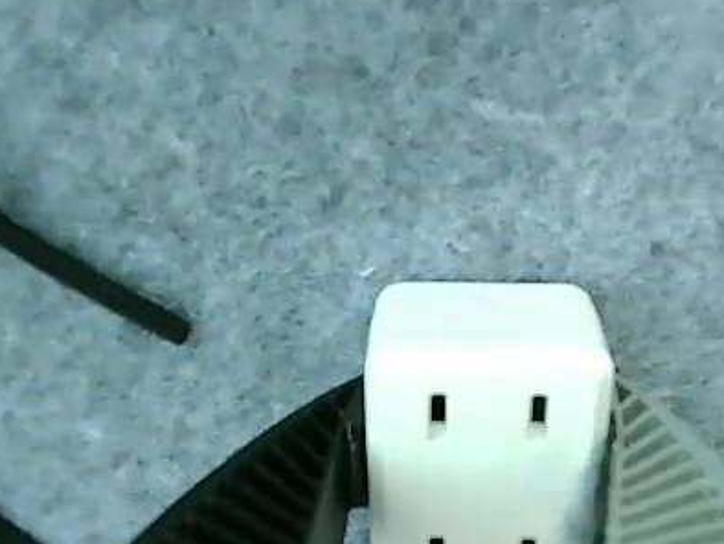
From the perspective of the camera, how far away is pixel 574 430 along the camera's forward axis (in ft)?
0.355

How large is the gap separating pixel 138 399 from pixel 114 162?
37 mm

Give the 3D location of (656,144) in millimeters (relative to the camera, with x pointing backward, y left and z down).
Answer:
(-107, -39, -17)

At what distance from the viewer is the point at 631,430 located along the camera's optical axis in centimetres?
10.8

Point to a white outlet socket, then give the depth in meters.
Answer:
(487, 460), 0.112 meters

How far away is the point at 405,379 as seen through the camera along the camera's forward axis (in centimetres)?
10.6

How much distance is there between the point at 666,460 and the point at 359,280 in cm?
4.8

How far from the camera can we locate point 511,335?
10.7 cm

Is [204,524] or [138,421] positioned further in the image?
[138,421]

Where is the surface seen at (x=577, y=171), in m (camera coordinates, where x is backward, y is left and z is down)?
(-0.109, -0.029, -0.013)

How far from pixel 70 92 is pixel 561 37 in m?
0.064

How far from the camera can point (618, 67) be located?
0.104 m

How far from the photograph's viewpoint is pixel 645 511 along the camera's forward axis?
96 mm

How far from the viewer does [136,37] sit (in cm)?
10.8

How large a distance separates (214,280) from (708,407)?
76 mm

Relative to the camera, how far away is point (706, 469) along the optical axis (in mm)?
99
